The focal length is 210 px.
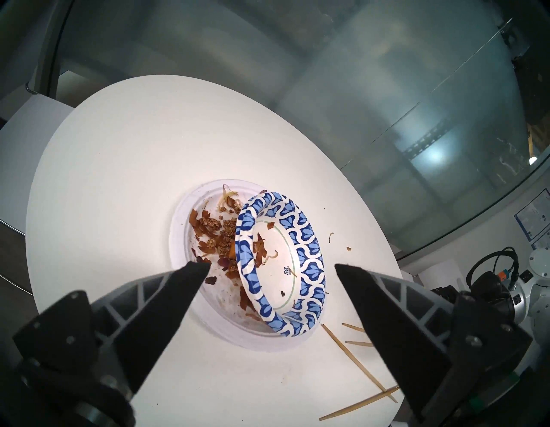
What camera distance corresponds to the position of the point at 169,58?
67.8cm

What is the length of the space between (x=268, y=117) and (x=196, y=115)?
12.43 inches

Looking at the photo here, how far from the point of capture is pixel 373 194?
1.230 meters

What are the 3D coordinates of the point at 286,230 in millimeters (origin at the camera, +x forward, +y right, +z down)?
(336, 21, 30)

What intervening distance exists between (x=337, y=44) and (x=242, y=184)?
27.23 inches

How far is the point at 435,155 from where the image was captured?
1008 millimetres

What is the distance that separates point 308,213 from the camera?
485 mm

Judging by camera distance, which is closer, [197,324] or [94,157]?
[197,324]

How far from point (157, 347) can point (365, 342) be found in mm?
401

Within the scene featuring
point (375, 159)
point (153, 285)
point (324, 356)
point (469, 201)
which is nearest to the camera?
point (153, 285)

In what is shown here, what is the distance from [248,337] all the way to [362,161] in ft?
3.412

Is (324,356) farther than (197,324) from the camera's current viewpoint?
Yes

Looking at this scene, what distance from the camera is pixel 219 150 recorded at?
1.333 ft

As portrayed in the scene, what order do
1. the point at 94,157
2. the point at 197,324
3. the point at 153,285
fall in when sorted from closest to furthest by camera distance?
the point at 153,285 → the point at 197,324 → the point at 94,157

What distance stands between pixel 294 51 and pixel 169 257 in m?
0.804

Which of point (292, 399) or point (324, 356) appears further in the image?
point (324, 356)

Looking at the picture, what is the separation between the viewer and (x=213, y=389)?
0.588ft

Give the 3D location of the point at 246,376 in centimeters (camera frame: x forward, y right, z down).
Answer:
(20.6, -2.9, 17.9)

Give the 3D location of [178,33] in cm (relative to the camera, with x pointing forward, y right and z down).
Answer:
(61.3, -33.2, -62.2)

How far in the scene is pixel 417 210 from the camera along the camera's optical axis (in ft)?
4.440

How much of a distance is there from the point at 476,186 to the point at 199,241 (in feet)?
5.593

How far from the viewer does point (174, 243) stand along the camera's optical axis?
0.224 metres

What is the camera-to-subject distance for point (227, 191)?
1.071 feet
